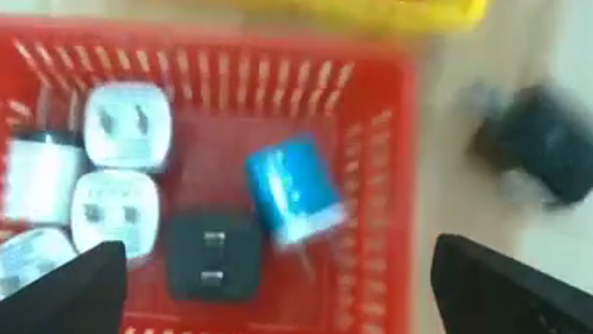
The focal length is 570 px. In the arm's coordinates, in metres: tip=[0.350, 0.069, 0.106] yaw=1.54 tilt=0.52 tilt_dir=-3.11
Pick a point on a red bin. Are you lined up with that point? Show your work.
Red bin: pixel (143, 297)
Going straight down, the gripper lands at: (274, 257)
Error right in the image ≈ -0.052 m
Error up in the image ≈ -0.016 m
Image right, in the arm's axes = (cos(yaw), sin(yaw)) = (cos(1.54), sin(1.54)) = (0.031, 1.000)
Image up, in the arm's axes = (-sin(yaw), cos(yaw)) = (-1.000, 0.031)
Move = error right × image right + error up × image up = -0.052 × (0.031, 1.000) + (-0.016) × (-1.000, 0.031) = (0.014, -0.052) m
Goal = tip + move = (0.350, 0.069) + (0.014, -0.052) = (0.364, 0.017) m
Length of the move = √(0.014² + (-0.052)²) = 0.054 m
Lined up (within 0.02 m)? 0.054 ≥ 0.02, so no
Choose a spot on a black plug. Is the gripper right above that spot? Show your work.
Black plug: pixel (210, 258)
Going straight down, the gripper lands at: (274, 257)
Error right in the image ≈ -0.022 m
Error up in the image ≈ -0.001 m
Image right, in the arm's axes = (cos(yaw), sin(yaw)) = (cos(1.54), sin(1.54)) = (0.031, 1.000)
Image up, in the arm's axes = (-sin(yaw), cos(yaw)) = (-1.000, 0.031)
Move = error right × image right + error up × image up = -0.022 × (0.031, 1.000) + (-0.001) × (-1.000, 0.031) = (0.000, -0.022) m
Goal = tip + move = (0.350, 0.069) + (0.000, -0.022) = (0.350, 0.047) m
Length of the move = √(0.000² + (-0.022)²) = 0.022 m
Lined up (within 0.02 m)? 0.022 ≥ 0.02, so no
